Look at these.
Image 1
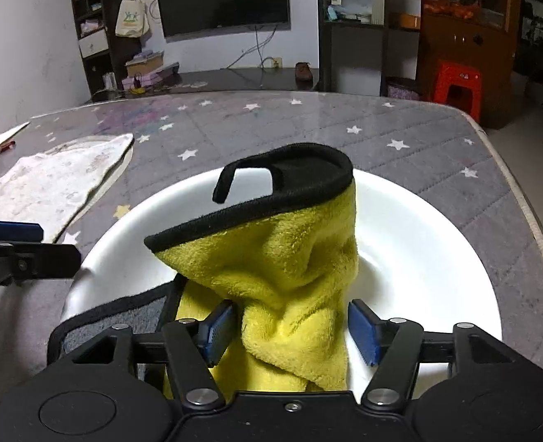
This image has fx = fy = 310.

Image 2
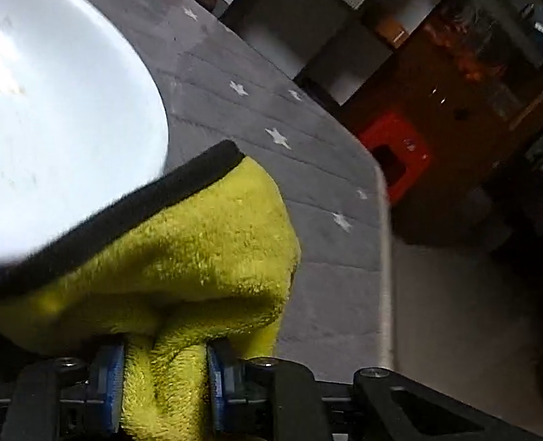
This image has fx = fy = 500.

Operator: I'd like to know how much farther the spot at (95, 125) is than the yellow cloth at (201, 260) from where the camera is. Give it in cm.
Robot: The front-to-back separation from the yellow cloth at (201, 260) back to the spot at (95, 125) is 10.6 cm.
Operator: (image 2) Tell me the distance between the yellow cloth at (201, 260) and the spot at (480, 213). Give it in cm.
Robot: The 3D distance between the yellow cloth at (201, 260) and the spot at (480, 213) comes to 401.9 cm.
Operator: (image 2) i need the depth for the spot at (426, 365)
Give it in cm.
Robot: The spot at (426, 365) sits 192.8 cm from the camera.
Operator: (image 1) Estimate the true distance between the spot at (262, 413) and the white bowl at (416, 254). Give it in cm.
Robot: The Euclidean distance from the spot at (262, 413) to the white bowl at (416, 254) measures 14.9 cm.
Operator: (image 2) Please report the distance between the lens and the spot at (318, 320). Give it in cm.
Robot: The spot at (318, 320) lies at roughly 29.0 cm from the camera.
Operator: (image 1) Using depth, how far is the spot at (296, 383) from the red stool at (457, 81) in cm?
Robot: From the spot at (296, 383) to the red stool at (457, 81) it is 200.4 cm.
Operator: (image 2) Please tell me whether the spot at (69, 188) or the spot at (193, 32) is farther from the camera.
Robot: Between the spot at (69, 188) and the spot at (193, 32), the more distant from the lens is the spot at (193, 32).
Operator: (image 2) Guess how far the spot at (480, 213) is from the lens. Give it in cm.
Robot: The spot at (480, 213) has a depth from the camera of 376.2 cm.
